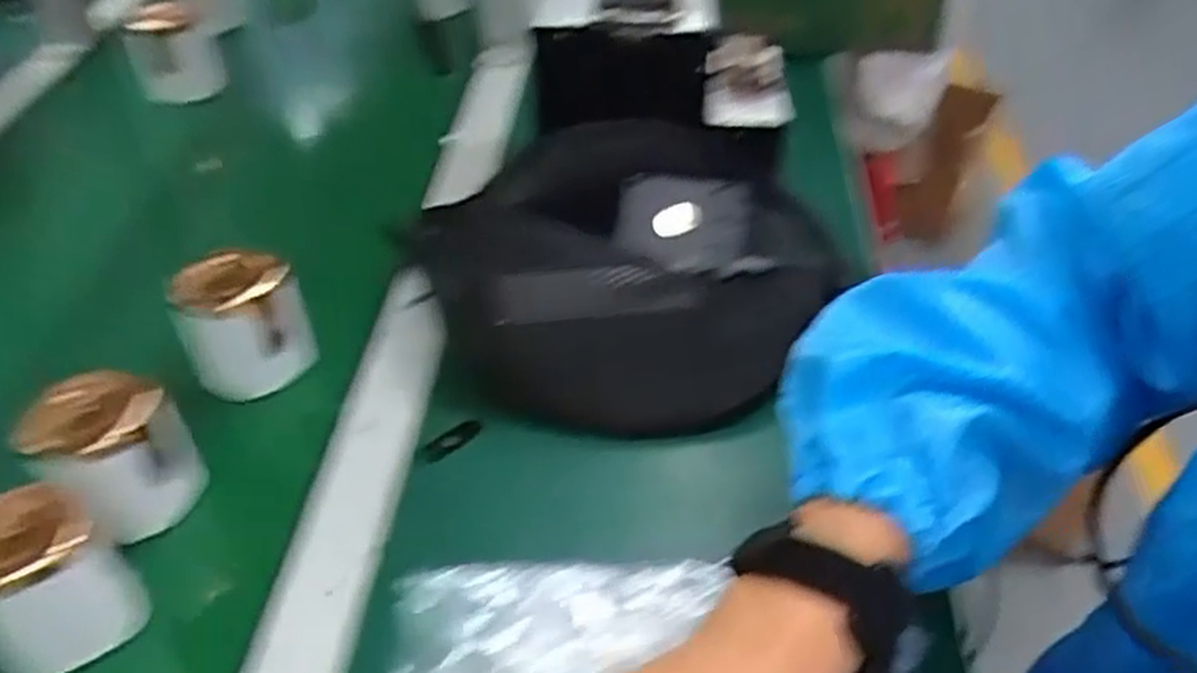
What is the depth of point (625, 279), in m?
0.556
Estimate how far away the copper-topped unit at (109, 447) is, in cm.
49.3
